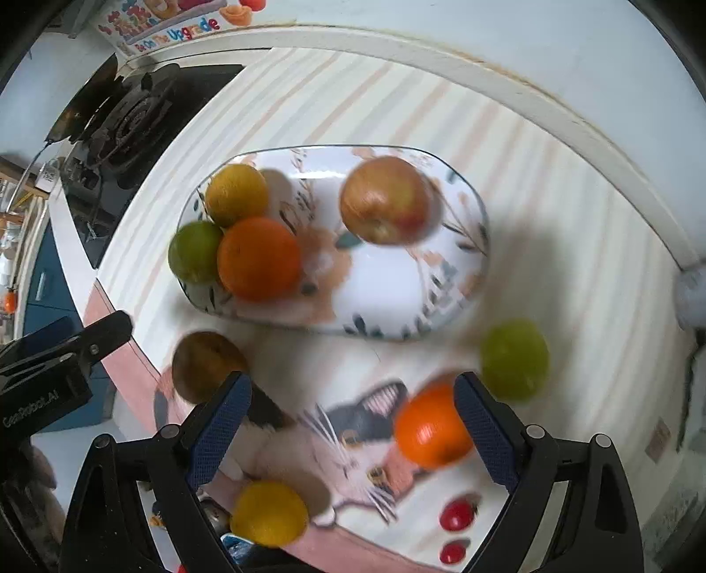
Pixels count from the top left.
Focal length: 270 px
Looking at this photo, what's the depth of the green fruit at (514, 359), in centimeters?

Somewhere near 15.3cm.

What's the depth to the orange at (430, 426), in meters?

The depth is 0.155m.

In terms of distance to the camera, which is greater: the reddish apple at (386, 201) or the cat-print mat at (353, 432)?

I think the cat-print mat.

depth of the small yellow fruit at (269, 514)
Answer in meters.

About 0.155m from the camera.

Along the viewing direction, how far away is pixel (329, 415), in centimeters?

The depth is 21.0cm.

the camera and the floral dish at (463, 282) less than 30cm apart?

yep

